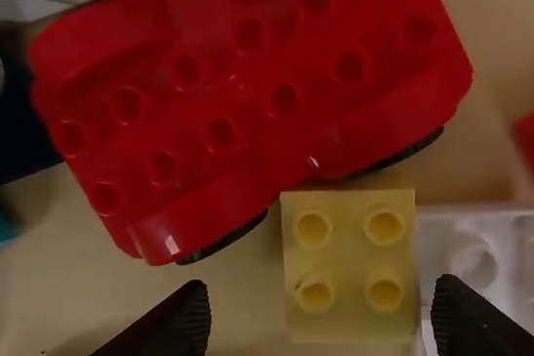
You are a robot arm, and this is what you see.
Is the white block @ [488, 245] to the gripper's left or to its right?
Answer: Right
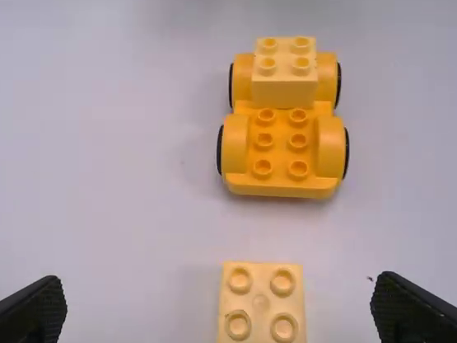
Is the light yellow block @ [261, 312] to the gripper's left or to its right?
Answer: Right
